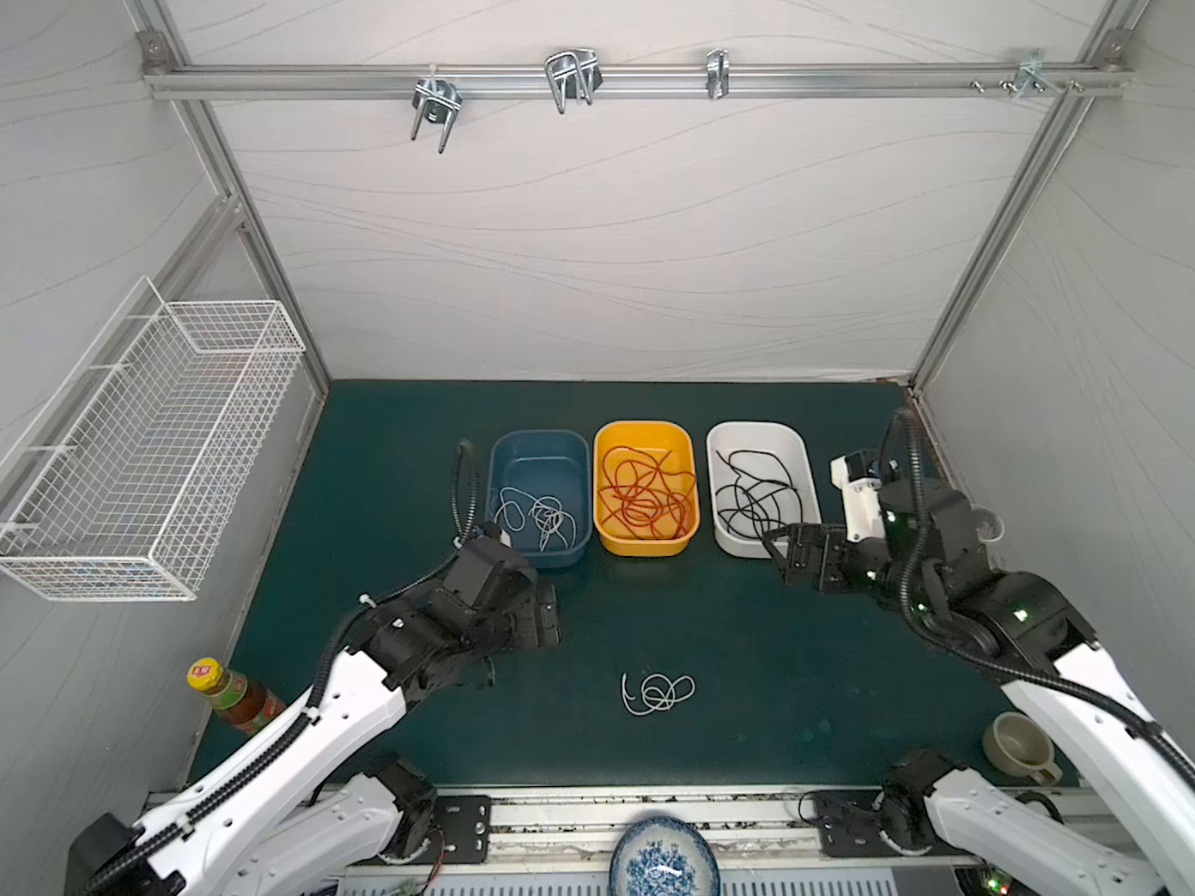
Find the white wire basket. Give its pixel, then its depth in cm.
(123, 487), 68.6 cm
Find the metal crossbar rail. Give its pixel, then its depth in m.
(160, 82), 0.786 m
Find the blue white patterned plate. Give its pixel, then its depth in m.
(664, 884), 0.709 m
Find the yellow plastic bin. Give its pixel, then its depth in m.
(647, 475), 1.083 m
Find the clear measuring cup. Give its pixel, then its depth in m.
(983, 517), 0.823 m
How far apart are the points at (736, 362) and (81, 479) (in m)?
1.026
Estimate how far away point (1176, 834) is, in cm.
40.9
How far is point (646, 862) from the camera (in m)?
0.719
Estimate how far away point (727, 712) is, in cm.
84.0
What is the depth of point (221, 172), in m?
0.903
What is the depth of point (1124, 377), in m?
0.803
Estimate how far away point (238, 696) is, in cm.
72.2
